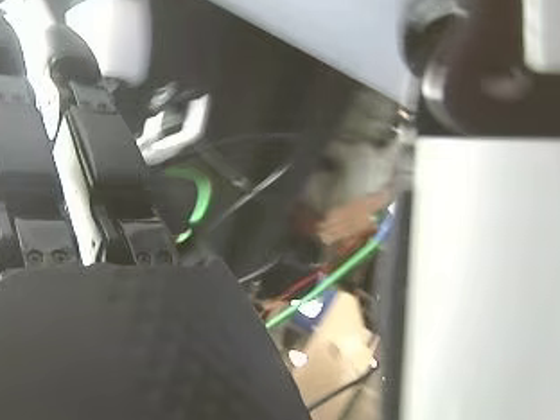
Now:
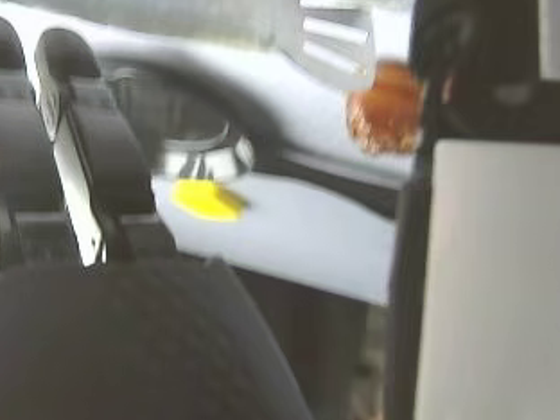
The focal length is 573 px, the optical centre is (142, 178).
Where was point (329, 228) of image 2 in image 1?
out of view
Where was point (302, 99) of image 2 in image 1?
out of view
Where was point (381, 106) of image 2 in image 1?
out of view
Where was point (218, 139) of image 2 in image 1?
out of view
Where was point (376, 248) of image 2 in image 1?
[383, 2]
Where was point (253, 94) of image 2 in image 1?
out of view
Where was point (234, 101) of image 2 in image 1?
out of view
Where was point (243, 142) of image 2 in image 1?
out of view
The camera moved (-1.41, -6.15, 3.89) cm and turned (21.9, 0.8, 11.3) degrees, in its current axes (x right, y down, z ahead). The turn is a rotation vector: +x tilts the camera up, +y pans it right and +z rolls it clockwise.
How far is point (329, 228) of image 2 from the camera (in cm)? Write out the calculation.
Match in image 1: out of view, so can't triangulate
Depth by eye ≈ 51.5 cm
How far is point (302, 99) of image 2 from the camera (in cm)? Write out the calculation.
Match in image 1: out of view, so can't triangulate
Depth by eye ≈ 31.1 cm
